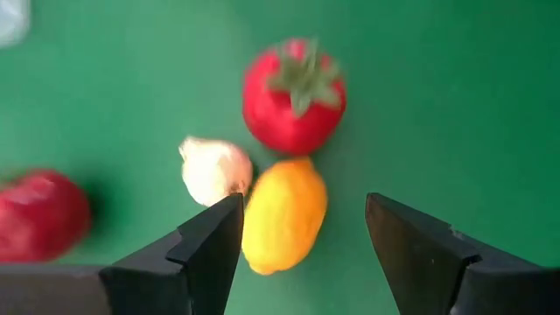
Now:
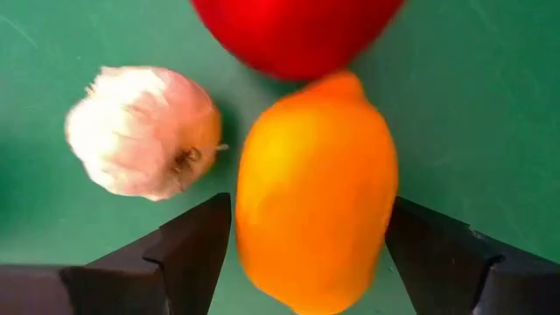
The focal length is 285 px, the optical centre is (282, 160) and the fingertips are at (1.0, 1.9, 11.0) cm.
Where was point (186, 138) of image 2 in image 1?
[238, 177]
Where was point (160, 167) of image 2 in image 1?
[226, 190]
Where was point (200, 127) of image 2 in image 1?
[244, 172]
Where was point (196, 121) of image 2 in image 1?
[243, 169]
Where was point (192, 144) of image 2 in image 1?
[240, 180]
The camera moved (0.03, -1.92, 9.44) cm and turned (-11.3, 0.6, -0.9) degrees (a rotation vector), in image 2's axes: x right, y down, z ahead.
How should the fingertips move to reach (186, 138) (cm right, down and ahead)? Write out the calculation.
Same point in image 1: (238, 177)
Lens distortion: small
Without the rotation = (238, 177) rotated by (11.3, -0.6, 0.9) degrees = (235, 120)
Shift in x = 235 - 186 = 49 px
Pixels from centre = 235 - 282 = -47 px
Depth = (focal length · move right - pixels from centre · move ahead) / shift = (285 · 0.03 - (-47) · 9.44) / 49 = (8.55 - (-443.68)) / 49 = 452.23 / 49 = 9.2 cm
Right of the camera = (x - centre x) · depth / focal length = (186 - 282) · 9.2 / 285 = -3.1 cm
Down from the camera = (y - centre y) · depth / focal length = (138 - 160) · 9.2 / 285 = -0.7 cm
From the fingertips = (right, down, depth) - fingertips = (-3.1, -0.7, 9.2) - (1.0, 1.9, 11.0) = (-4.1, -2.6, -1.8) cm
Would the fingertips close on that exact spot? no
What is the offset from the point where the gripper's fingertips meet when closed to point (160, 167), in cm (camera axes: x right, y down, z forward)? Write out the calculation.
Same point in image 1: (226, 190)
Lens distortion: small
Without the rotation = (226, 190) rotated by (11.3, -0.6, 0.9) degrees = (223, 133)
Shift in x = 223 - 160 = 63 px
Pixels from centre = 223 - 282 = -59 px
Depth = (focal length · move right - pixels from centre · move ahead) / shift = (285 · 0.03 - (-59) · 9.44) / 63 = (8.55 - (-556.96)) / 63 = 565.51 / 63 = 9.0 cm
Right of the camera = (x - centre x) · depth / focal length = (160 - 282) · 9.0 / 285 = -3.9 cm
Down from the camera = (y - centre y) · depth / focal length = (167 - 160) · 9.0 / 285 = 0.2 cm
From the fingertips = (right, down, depth) - fingertips = (-3.9, 0.2, 9.0) - (1.0, 1.9, 11.0) = (-4.9, -1.7, -2.0) cm
Would the fingertips close on that exact spot? no
